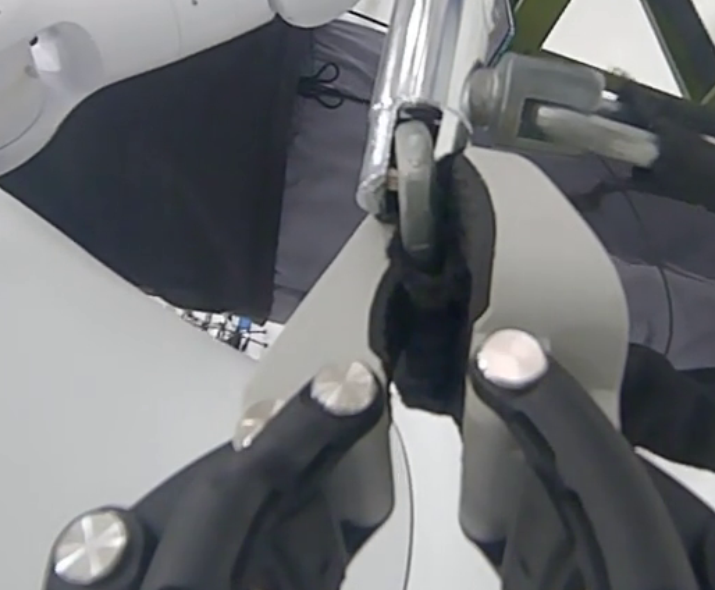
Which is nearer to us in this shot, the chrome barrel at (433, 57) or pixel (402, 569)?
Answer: chrome barrel at (433, 57)
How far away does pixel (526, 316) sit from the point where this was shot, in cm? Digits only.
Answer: 9.1
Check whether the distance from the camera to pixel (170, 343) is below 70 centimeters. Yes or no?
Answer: yes
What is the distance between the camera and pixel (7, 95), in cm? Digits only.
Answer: 42.6
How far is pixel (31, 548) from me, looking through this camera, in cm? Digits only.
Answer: 28.7
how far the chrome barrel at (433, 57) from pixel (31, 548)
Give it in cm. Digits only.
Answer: 26.9
